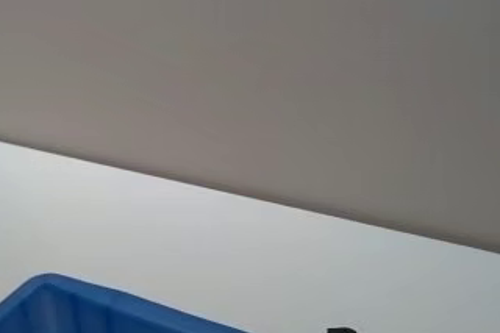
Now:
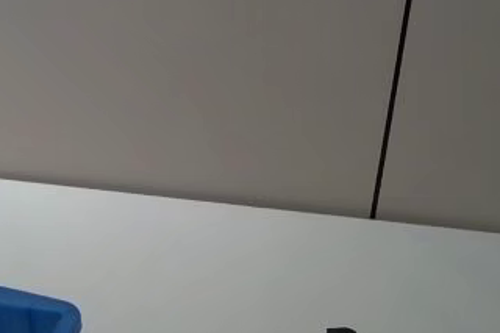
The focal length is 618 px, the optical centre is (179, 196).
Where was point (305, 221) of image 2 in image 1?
out of view
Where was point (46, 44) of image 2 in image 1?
[281, 55]
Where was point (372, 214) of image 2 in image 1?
out of view
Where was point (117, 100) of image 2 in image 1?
[353, 122]
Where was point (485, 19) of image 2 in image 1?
out of view
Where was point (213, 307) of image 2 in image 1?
out of view
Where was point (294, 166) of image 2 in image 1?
out of view
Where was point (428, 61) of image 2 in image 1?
out of view
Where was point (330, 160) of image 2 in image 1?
out of view
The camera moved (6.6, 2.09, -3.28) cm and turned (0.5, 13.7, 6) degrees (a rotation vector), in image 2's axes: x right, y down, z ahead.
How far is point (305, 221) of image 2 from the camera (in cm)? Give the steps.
In image 1: out of view, so can't triangulate
Estimated depth ≈ 53.0 cm
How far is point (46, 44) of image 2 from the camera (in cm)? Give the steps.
In image 1: (281, 55)
Lens distortion: small
Corrected for the turn = (281, 55) rotated by (-0.5, -13.7, -6) degrees = (118, 60)
Parallax in x = 118 − 46 = 72 px
Pixels from centre = 118 − 179 = -61 px
Depth = (focal length × move right − pixels from centre × move ahead) / parallax = (618 × 6.6 − (-61) × (-3.28)) / 72 = (4078.8 − 200.08) / 72 = 3878.72 / 72 = 53.9 cm
